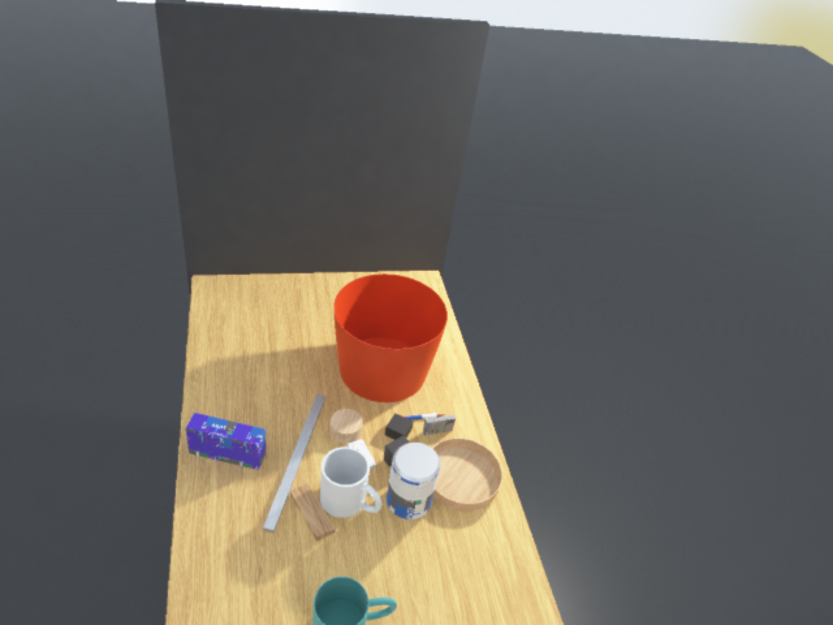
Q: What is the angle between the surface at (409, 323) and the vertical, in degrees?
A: ~8°
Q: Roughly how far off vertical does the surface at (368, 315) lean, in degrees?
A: ~7°
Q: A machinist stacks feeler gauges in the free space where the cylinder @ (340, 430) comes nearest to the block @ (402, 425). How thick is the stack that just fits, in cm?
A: ~4.1 cm
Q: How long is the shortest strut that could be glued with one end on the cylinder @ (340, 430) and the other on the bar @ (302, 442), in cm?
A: ~2.6 cm
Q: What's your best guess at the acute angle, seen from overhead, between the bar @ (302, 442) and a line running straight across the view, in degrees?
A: ~80°
